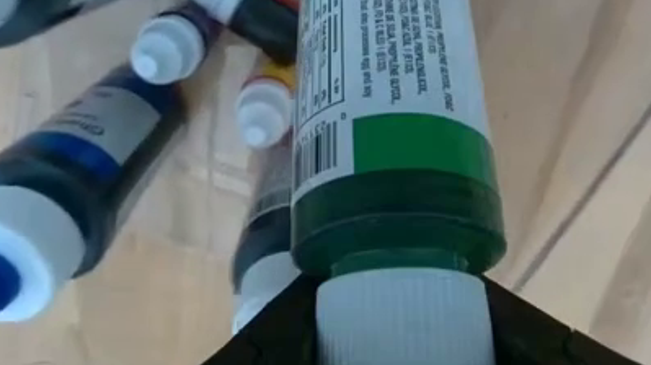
camera-nearest of the green food coloring bottle at pixel (402,70) and the surface at (256,295) ... the green food coloring bottle at pixel (402,70)
camera-nearest of the surface at (139,217) and the surface at (46,194) ... the surface at (46,194)
camera-nearest of the surface at (105,43) and the surface at (90,165) ... the surface at (90,165)
camera-nearest of the surface at (487,303) and the surface at (560,237) ... the surface at (487,303)
3D dist the green food coloring bottle at pixel (402,70) to the surface at (90,165) ... 9.1cm
